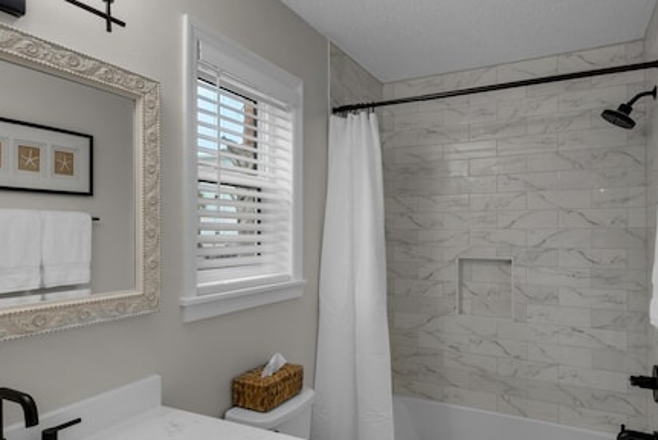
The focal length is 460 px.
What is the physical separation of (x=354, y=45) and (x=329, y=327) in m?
1.55

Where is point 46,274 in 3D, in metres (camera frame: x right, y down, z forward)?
(-0.71, 0.14, 1.19)

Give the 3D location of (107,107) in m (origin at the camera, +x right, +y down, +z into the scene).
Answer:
(-0.63, -0.32, 1.34)

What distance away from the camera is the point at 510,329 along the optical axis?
2.74 m

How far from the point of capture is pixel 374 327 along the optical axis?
231 centimetres

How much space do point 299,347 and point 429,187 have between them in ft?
4.58

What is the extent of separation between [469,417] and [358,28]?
240cm

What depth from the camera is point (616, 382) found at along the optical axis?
2457mm

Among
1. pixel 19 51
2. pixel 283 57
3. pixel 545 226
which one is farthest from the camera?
pixel 545 226

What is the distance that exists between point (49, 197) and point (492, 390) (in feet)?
8.55

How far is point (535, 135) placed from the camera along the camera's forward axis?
8.80 feet

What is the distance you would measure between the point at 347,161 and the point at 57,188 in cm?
145

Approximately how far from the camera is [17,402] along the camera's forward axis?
3.35ft

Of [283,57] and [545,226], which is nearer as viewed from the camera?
[283,57]

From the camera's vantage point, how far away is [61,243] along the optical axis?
4.01 feet

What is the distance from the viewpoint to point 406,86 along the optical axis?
3128 mm

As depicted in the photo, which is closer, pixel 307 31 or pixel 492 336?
pixel 307 31

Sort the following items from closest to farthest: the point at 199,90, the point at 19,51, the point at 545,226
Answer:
the point at 19,51
the point at 199,90
the point at 545,226

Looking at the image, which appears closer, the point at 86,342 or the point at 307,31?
the point at 86,342

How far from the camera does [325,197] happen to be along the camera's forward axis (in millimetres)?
2427

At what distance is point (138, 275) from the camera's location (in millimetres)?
1418

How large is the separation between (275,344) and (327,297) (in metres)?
0.40

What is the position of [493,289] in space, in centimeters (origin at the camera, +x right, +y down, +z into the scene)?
(103, 44, 280)
